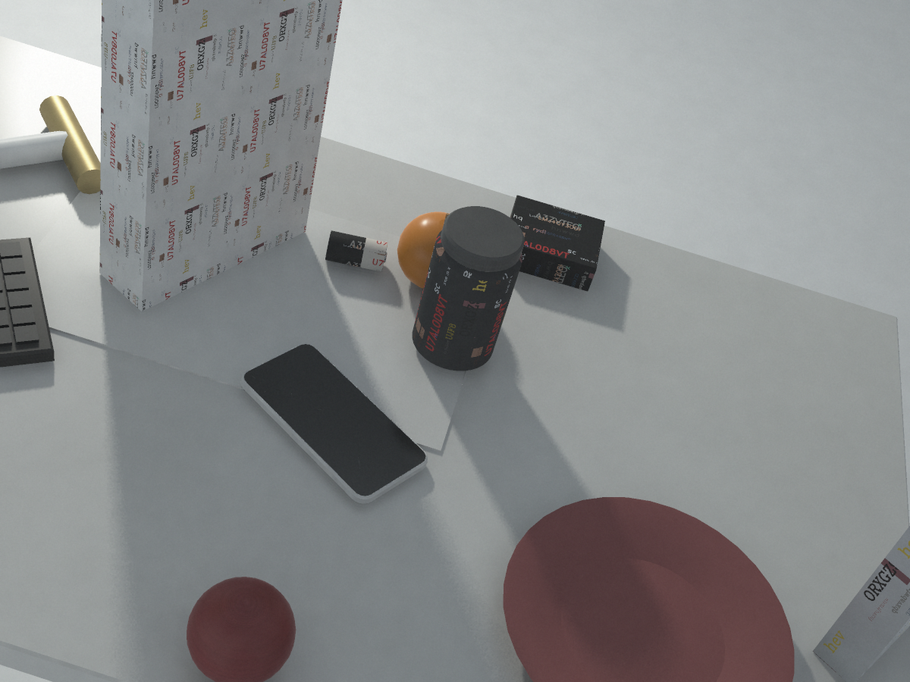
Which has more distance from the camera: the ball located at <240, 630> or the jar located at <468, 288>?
jar
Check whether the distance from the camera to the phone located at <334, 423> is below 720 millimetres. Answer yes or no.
No.
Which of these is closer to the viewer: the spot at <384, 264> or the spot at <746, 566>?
spot at <746, 566>
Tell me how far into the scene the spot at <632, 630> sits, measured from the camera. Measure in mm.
857
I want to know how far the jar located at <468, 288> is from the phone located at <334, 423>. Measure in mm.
144
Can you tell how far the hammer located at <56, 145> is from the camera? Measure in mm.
1066
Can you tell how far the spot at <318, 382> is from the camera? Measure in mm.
952
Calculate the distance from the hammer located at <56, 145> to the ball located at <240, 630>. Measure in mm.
528
